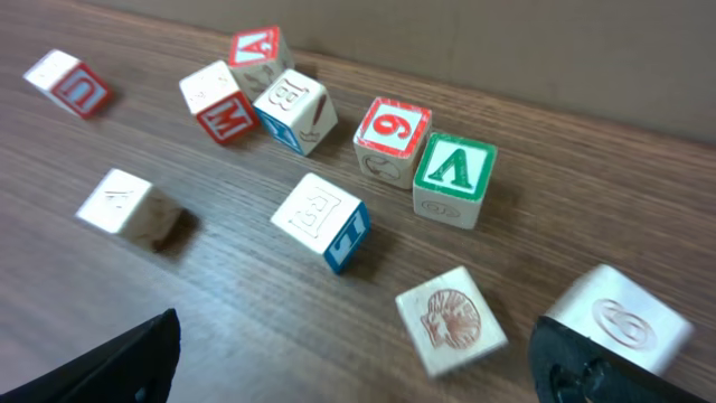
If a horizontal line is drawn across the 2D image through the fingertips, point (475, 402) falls below it.
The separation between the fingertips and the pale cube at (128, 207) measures 14.7 cm.
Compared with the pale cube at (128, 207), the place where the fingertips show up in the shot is lower.
